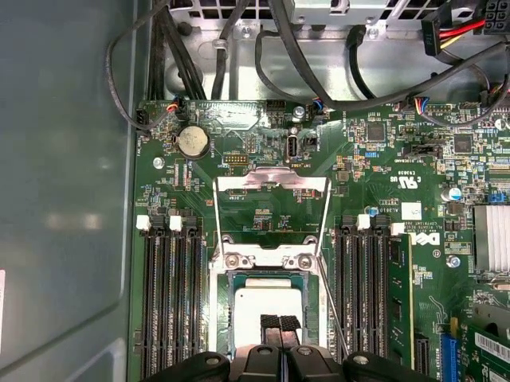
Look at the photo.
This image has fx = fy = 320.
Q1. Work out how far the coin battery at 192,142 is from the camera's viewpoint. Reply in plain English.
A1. The distance from the camera to the coin battery at 192,142 is 21 centimetres.

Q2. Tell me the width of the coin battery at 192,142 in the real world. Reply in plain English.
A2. The coin battery at 192,142 is approximately 2 centimetres in width.

